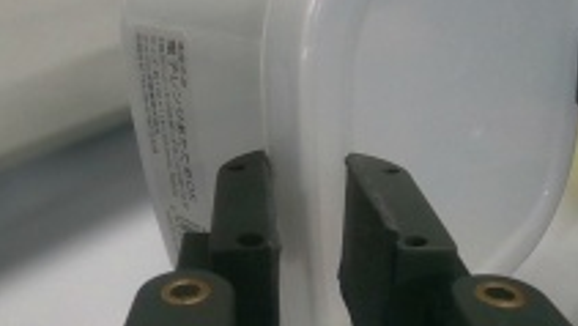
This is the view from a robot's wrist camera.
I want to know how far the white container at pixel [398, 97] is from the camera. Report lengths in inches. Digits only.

6.1

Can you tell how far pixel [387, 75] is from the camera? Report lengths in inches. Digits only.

5.8

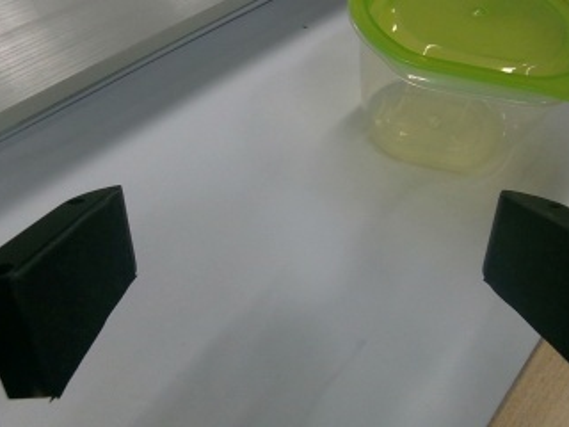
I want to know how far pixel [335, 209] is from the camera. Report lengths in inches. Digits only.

6.8

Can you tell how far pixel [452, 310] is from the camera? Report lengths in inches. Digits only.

5.8

